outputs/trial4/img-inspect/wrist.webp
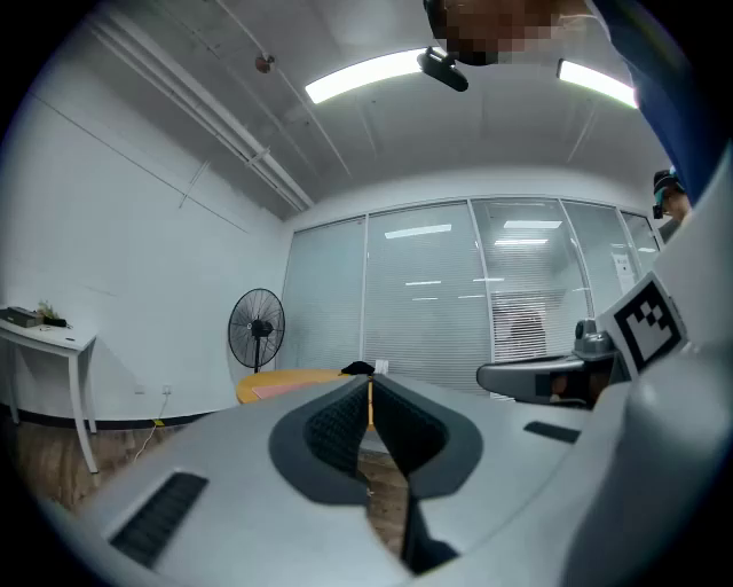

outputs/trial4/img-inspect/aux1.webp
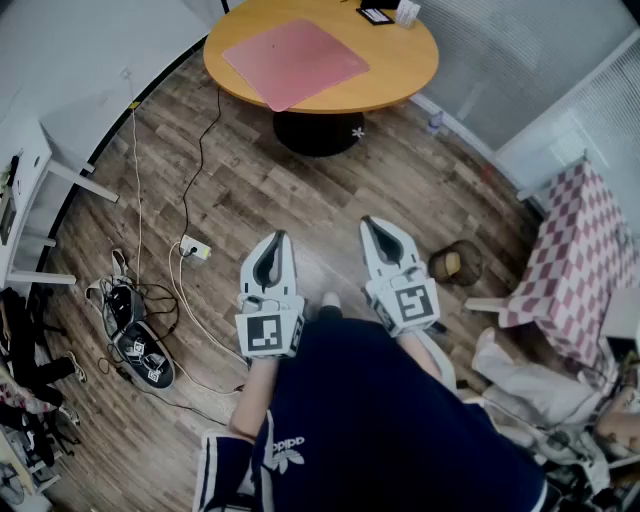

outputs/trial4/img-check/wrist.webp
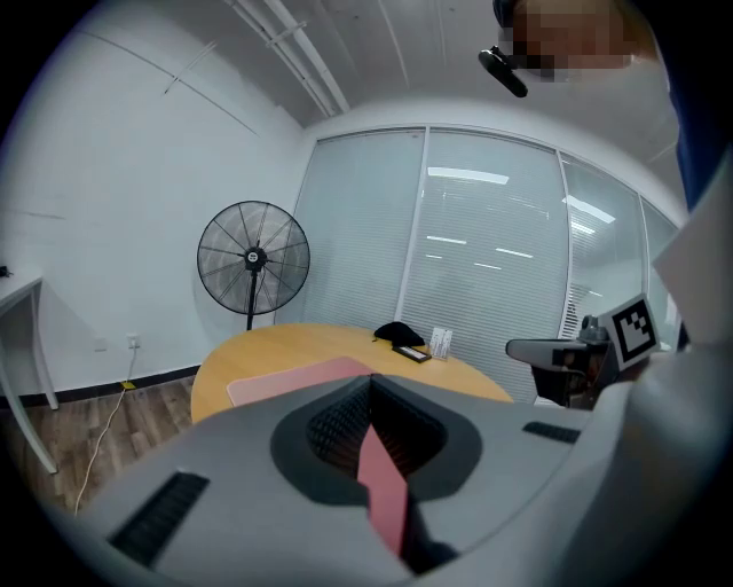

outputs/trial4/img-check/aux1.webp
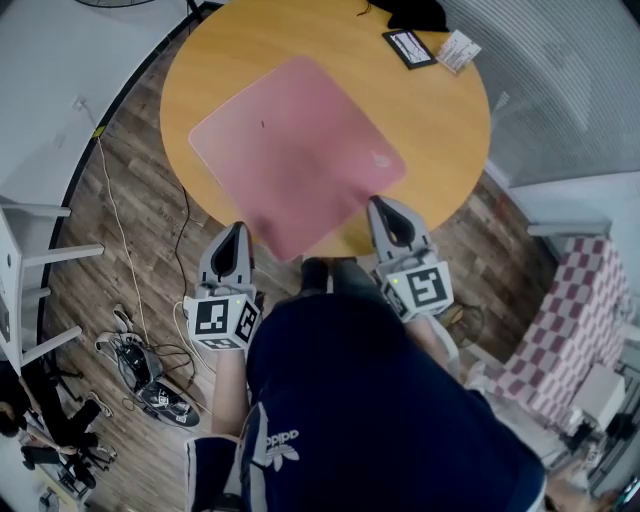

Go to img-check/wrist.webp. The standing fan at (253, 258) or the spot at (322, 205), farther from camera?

the spot at (322, 205)

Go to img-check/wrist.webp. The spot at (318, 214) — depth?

Depth: 1.29 metres.

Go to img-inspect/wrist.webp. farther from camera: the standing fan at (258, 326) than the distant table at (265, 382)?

Yep

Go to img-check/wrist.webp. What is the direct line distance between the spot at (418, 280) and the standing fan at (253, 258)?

Just about 1.08 metres.

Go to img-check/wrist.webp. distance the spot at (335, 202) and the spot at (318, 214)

I'd say 0.16 metres.

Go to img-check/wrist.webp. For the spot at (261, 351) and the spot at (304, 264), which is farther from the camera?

The spot at (304, 264), I'd say.

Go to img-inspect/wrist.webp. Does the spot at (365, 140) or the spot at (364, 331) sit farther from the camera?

It would be the spot at (365, 140).

